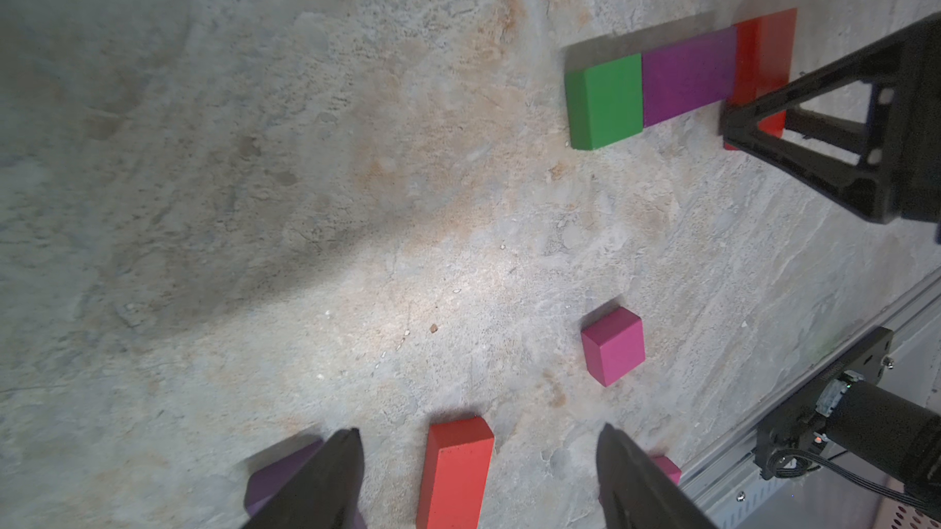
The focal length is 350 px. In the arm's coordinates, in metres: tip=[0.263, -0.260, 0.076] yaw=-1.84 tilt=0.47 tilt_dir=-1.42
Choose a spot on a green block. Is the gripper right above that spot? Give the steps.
Green block: pixel (603, 90)
Spot straight below the gripper: (420, 330)
Error right in the image ≈ 0.074 m
Error up in the image ≈ 0.092 m
Image right, in the arm's axes = (cos(yaw), sin(yaw)) = (cos(-1.84), sin(-1.84)) = (-0.266, -0.964)
Image up, in the arm's axes = (-sin(yaw), cos(yaw)) = (0.964, -0.266)
Move = error right · image right + error up · image up = 0.074 · (-0.266, -0.964) + 0.092 · (0.964, -0.266) = (0.069, -0.096) m
New position = tip + move = (0.263, -0.260) + (0.069, -0.096) = (0.332, -0.356) m
Length of the move = √(0.069² + (-0.096)²) = 0.118 m
Lined up (within 0.02 m)? 0.118 ≥ 0.02, so no
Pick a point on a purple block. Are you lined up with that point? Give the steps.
Purple block: pixel (689, 70)
Spot straight below the gripper: (420, 330)
Error right in the image ≈ 0.121 m
Error up in the image ≈ 0.102 m
Image right, in the arm's axes = (cos(yaw), sin(yaw)) = (cos(-1.84), sin(-1.84)) = (-0.266, -0.964)
Image up, in the arm's axes = (-sin(yaw), cos(yaw)) = (0.964, -0.266)
Move = error right · image right + error up · image up = 0.121 · (-0.266, -0.964) + 0.102 · (0.964, -0.266) = (0.066, -0.144) m
New position = tip + move = (0.263, -0.260) + (0.066, -0.144) = (0.329, -0.404) m
Length of the move = √(0.066² + (-0.144)²) = 0.158 m
Lined up (within 0.02 m)? 0.158 ≥ 0.02, so no
